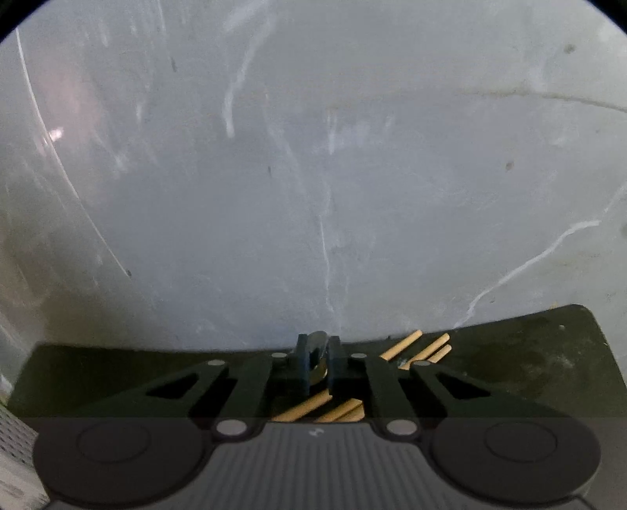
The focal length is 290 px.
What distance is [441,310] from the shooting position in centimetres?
16.3

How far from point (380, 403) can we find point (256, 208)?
0.319 feet

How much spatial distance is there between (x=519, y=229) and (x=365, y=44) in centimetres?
11.1

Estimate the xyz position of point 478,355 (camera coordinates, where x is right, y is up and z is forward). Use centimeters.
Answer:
(9.9, -5.2, 15.4)

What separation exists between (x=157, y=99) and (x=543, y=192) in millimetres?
178

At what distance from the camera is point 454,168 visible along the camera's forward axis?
10.6 cm

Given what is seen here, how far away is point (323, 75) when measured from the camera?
8.8cm

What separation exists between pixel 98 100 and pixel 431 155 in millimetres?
154

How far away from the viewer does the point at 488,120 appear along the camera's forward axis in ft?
0.293

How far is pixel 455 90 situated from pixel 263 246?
11.2cm

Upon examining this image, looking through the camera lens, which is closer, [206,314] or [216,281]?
[216,281]

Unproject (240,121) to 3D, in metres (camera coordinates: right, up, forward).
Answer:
(-0.030, 0.059, 0.101)

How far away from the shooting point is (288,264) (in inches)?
5.86

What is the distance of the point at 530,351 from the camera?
0.141m

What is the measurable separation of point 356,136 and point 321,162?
0.057 ft

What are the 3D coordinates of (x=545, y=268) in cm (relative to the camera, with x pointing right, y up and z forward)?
(13.5, 0.1, 13.4)

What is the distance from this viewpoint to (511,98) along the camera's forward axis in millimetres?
80

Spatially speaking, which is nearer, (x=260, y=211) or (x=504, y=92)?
(x=504, y=92)

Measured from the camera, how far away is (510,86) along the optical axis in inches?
3.04

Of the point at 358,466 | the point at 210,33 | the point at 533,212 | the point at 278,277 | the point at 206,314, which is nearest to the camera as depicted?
the point at 358,466

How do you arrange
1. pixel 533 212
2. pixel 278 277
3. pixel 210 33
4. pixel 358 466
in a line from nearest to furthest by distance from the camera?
1. pixel 358 466
2. pixel 210 33
3. pixel 533 212
4. pixel 278 277

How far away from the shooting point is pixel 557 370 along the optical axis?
0.125 m

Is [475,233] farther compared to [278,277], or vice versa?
[278,277]
